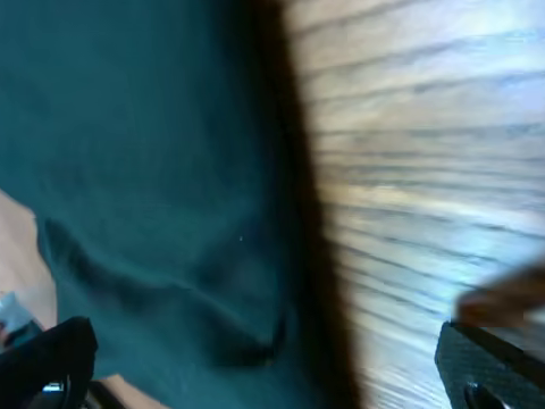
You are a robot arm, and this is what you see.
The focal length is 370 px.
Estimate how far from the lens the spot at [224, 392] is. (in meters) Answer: About 0.158 meters.
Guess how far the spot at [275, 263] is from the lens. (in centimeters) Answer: Roughly 12.1 centimeters from the viewpoint.
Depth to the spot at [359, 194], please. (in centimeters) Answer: 10.6 centimeters or so.
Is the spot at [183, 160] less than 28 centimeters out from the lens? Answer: Yes
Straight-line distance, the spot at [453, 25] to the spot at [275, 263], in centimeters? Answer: Around 8.1 centimeters.
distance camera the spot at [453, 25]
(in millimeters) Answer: The camera is 75 millimeters from the spot at [453, 25].
